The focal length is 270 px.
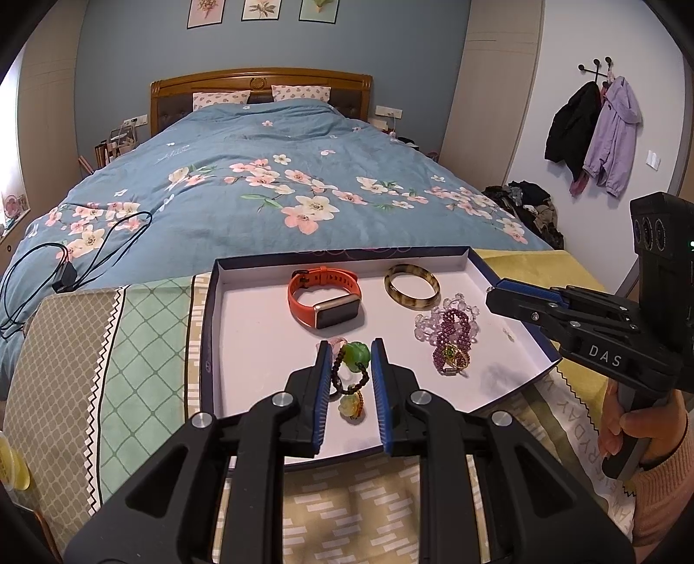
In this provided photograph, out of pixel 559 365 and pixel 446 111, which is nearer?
pixel 559 365

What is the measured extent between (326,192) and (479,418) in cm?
60.9

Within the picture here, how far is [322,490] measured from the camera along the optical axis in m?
0.126

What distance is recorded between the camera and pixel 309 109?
4.961 feet

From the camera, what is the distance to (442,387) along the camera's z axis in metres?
0.195

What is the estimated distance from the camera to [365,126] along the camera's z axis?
1624 millimetres

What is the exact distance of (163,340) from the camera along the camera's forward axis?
0.607 ft

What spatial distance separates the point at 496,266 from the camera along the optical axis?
34.4 cm

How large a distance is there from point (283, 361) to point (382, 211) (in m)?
0.481

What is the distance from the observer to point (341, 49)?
1.548 metres

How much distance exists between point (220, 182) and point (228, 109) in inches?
53.46

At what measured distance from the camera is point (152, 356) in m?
0.171

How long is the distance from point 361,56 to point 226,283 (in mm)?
2303

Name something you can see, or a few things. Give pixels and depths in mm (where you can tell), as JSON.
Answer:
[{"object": "green charm", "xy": [355, 356], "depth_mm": 120}, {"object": "bed", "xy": [260, 186], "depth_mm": 535}, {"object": "orange watch", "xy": [323, 297]}, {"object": "white tray", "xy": [243, 311], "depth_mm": 225}]

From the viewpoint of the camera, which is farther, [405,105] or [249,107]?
[405,105]

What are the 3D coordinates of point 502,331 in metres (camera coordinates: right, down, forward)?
(0.165, 0.056, 0.252)

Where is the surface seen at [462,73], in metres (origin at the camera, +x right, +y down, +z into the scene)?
(1.060, -1.941, 1.797)

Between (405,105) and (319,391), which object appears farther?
(405,105)
